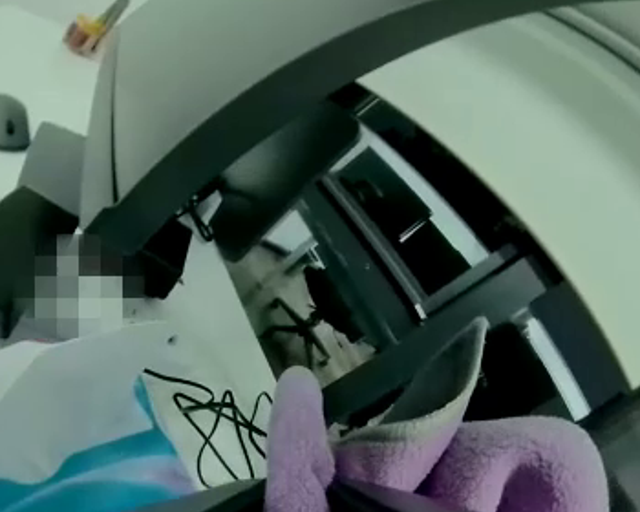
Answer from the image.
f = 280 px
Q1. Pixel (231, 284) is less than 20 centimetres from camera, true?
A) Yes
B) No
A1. B

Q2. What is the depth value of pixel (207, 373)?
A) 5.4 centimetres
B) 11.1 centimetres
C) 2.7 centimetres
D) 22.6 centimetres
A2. D

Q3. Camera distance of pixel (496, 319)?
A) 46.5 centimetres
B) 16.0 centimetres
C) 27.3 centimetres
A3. A

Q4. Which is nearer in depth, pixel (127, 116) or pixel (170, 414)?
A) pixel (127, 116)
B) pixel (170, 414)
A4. A

